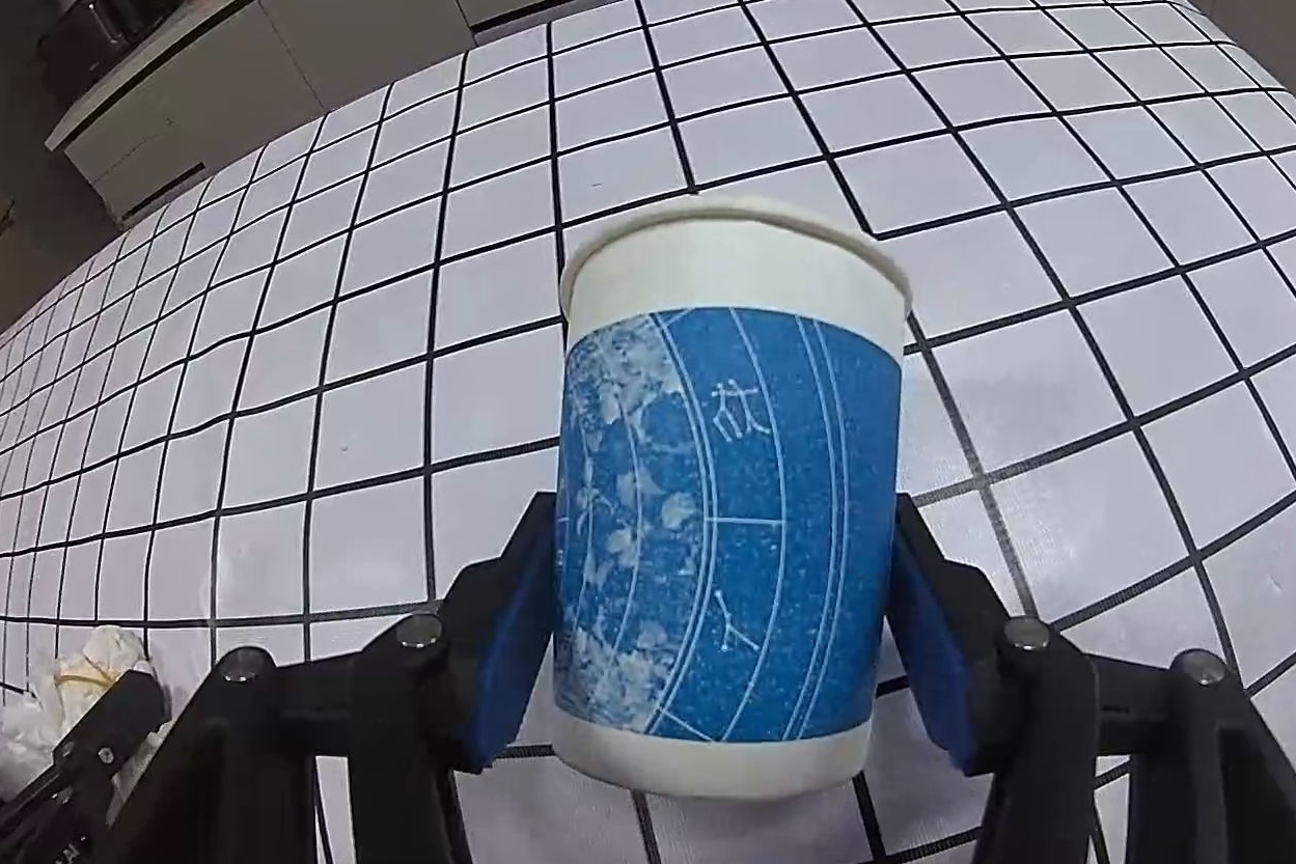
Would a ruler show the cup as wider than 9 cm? no
